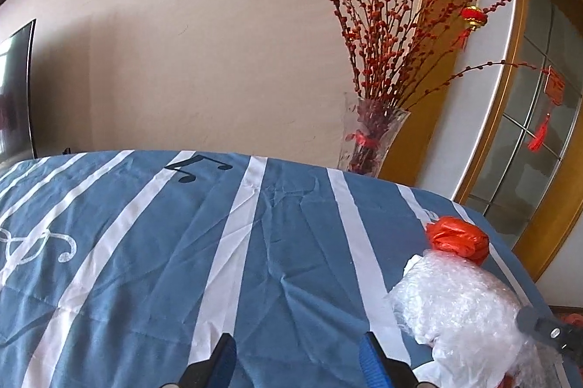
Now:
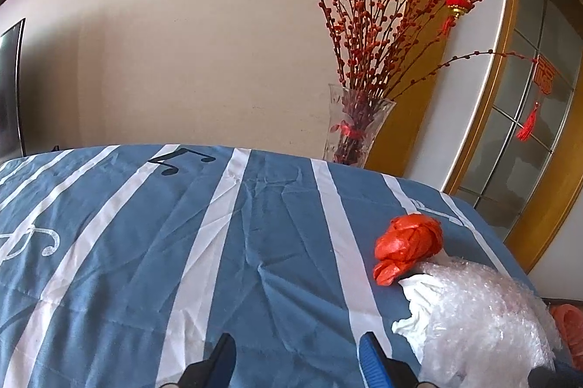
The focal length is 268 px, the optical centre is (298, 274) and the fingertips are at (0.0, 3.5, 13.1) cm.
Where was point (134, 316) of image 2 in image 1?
[158, 326]
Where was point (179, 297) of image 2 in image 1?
[203, 308]
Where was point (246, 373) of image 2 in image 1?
[271, 382]
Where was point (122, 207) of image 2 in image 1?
[140, 214]
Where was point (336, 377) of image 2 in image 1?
[358, 387]
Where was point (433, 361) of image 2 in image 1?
[448, 370]
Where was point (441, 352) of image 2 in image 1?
[455, 359]
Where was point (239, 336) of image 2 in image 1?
[264, 348]
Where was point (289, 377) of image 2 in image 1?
out of view
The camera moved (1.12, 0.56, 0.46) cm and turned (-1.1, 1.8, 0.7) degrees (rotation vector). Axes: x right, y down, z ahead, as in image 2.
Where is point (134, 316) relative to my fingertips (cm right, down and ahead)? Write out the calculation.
Match in image 1: (158, 326)
Lens distortion: too large to triangulate
Estimated depth ~ 16.2 cm
Right of the camera ~ -11.5 cm
Down from the camera ~ 3.0 cm
From the fingertips = (right, down, depth) - fingertips = (-11.5, 3.0, 16.2) - (0.0, 3.5, 13.1) = (-11.5, -0.5, 3.1) cm
Between the fingers? no
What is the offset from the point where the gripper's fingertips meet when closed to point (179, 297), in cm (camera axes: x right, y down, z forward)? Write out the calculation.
Match in image 1: (203, 308)
Lens distortion: too large to triangulate
Estimated depth ~ 18.3 cm
Right of the camera ~ -8.8 cm
Down from the camera ~ 1.7 cm
From the fingertips = (right, down, depth) - fingertips = (-8.8, 1.7, 18.3) - (0.0, 3.5, 13.1) = (-8.8, -1.8, 5.2) cm
Between the fingers? no
